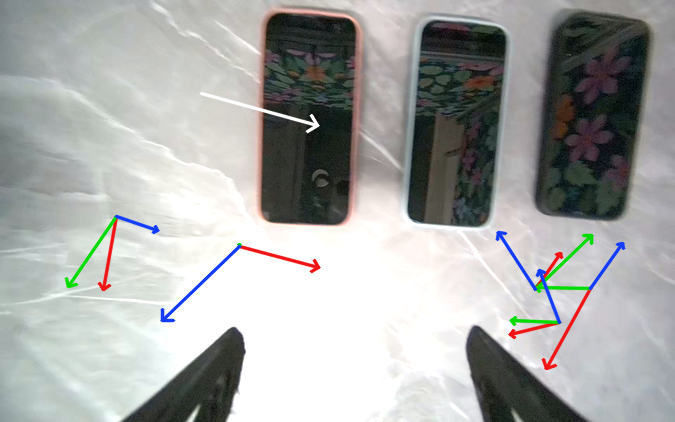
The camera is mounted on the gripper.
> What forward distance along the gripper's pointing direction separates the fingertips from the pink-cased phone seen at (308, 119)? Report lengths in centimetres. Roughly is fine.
13 centimetres more.
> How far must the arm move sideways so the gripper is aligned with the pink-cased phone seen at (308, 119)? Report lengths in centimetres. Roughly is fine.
Best guess: 3 centimetres left.
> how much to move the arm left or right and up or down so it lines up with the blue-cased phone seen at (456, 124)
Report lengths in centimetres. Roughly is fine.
8 centimetres right and 6 centimetres up, then it's aligned.
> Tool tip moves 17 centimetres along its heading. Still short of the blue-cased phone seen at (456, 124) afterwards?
No.
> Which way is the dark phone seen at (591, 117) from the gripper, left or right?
Confirmed: right.
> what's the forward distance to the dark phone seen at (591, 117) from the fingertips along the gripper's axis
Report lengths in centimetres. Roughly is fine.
Looks like 13 centimetres.
